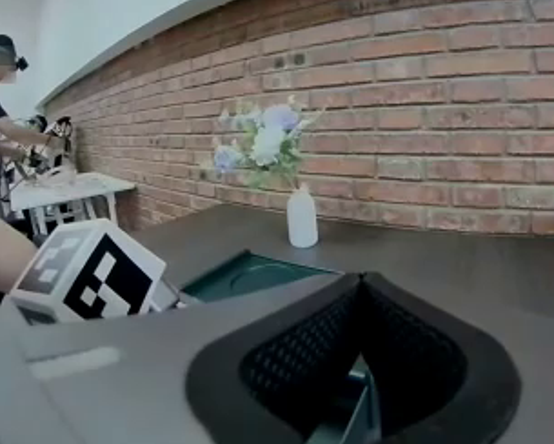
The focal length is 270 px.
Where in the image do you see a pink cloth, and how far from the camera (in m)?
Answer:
no pink cloth visible
What's the z-distance of the spot at [269, 170] from the camera?
Answer:
about 0.505 m
